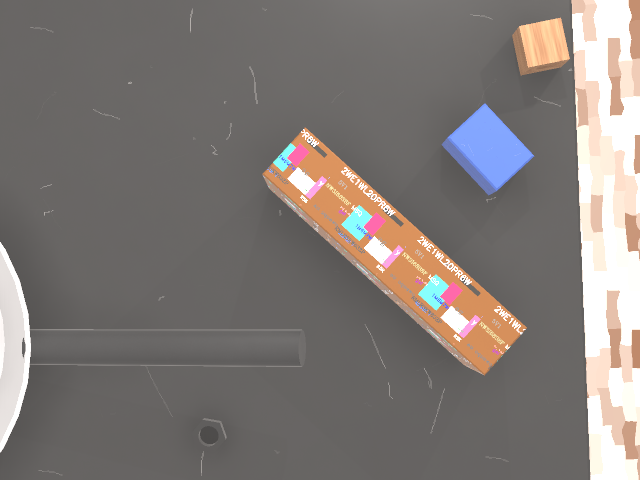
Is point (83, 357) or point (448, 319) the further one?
point (83, 357)

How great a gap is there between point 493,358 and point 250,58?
25.6 centimetres

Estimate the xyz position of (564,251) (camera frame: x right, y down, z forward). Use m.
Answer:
(0.159, 0.007, 0.748)

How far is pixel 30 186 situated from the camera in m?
0.749

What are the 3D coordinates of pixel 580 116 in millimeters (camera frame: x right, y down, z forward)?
(365, -173, 1613)

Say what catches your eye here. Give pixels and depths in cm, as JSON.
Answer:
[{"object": "box", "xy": [392, 253], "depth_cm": 65.4}, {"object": "block", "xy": [487, 150], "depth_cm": 71.5}]

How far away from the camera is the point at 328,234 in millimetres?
657

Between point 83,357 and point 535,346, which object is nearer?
point 83,357

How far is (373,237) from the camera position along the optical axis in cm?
65.4

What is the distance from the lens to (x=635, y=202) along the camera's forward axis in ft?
5.275

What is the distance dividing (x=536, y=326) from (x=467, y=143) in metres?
0.129

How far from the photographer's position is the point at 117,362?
69.4cm

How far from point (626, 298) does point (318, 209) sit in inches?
41.09

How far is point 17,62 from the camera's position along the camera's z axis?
752 millimetres

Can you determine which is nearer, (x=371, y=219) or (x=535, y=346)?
(x=371, y=219)

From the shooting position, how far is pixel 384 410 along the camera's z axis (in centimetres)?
74.3

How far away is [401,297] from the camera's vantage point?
65.3cm

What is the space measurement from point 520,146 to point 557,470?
210mm
